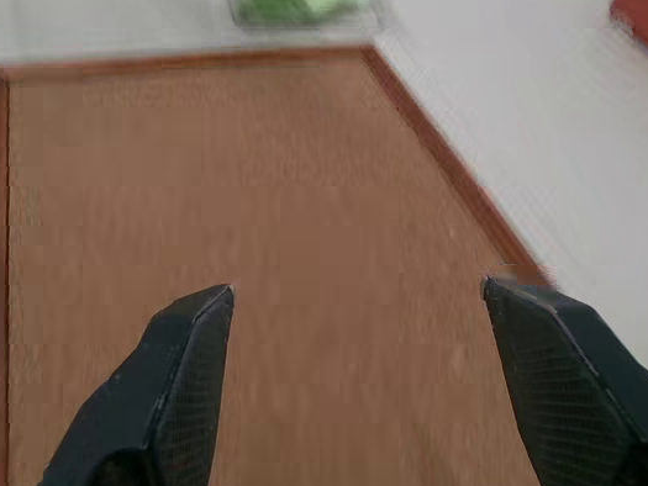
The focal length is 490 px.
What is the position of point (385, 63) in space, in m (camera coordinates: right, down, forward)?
(0.050, -0.146, 0.397)

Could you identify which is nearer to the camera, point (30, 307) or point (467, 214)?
point (30, 307)

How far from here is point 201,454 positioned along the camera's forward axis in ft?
0.248

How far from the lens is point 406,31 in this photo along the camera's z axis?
0.443 meters

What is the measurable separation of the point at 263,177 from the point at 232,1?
0.679ft

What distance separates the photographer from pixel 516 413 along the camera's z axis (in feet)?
0.295

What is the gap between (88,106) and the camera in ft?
0.978

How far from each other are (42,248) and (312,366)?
14.5cm

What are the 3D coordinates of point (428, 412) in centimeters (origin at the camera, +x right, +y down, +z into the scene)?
(4.8, 7.8, 22.3)

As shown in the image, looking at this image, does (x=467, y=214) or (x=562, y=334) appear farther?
(x=467, y=214)

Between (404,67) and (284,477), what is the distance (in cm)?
33.2

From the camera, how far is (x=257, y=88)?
1.130 feet

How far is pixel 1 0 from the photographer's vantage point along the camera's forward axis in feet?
1.152

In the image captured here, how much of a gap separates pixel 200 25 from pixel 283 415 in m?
0.311

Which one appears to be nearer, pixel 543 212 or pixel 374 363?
pixel 374 363

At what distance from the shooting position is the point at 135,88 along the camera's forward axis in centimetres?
31.8

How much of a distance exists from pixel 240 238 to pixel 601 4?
0.560 m

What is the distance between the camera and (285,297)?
0.814 ft

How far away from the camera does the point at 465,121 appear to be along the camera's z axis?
1.231 ft

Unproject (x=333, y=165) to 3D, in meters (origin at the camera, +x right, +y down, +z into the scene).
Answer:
(0.006, -0.049, 0.314)

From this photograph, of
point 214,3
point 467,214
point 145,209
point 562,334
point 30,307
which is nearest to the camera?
point 562,334

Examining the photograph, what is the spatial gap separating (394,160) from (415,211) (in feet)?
0.148

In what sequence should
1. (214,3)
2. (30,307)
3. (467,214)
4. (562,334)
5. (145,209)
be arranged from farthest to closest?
(214,3) > (467,214) > (145,209) > (30,307) > (562,334)
